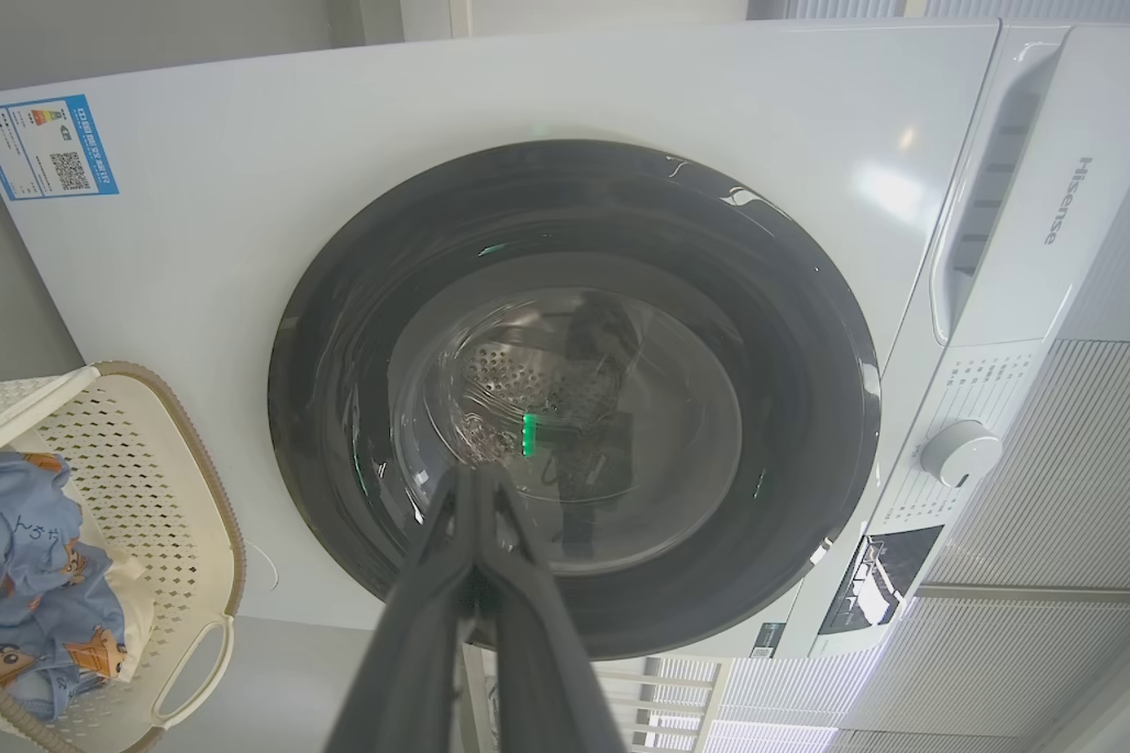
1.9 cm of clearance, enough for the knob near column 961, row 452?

No

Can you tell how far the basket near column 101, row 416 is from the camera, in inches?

About 17.8 in

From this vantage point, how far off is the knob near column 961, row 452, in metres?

About 0.404 m

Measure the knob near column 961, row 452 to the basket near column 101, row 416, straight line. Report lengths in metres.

About 0.687 m

